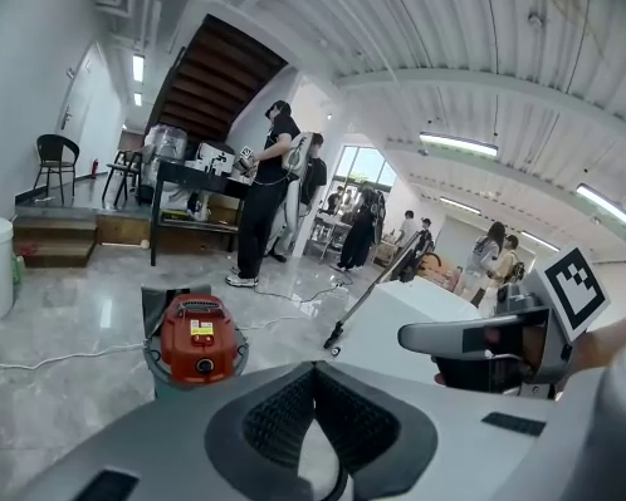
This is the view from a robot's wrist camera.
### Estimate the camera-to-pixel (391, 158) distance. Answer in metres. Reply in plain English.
Pixel (391, 158) has a depth from the camera of 4.14 meters.

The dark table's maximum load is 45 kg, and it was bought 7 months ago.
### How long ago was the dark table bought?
7 months ago

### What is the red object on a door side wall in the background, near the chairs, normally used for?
It looks like a fire extinguisher, which is used to put out small fires.

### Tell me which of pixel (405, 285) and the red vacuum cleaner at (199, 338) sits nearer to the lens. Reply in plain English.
In the depth comparison of pixel (405, 285) and the red vacuum cleaner at (199, 338), the closer one is the red vacuum cleaner at (199, 338).

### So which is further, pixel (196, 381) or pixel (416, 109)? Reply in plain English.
Ranking pixel (196, 381) and pixel (416, 109) by depth, the farther comes out as pixel (416, 109).

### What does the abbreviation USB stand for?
Universal Serial Bus

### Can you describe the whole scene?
This is a bright indoor space with a shiny grey floor, a white ceiling and several people standing around, some at tables. A red machine sits on the floor in front, and there are dark chairs on a raised area to the left. Part of a gripper and a black-and-white square marker are visible close to the camera.

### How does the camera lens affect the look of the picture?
Wide-angle, with curved distortion

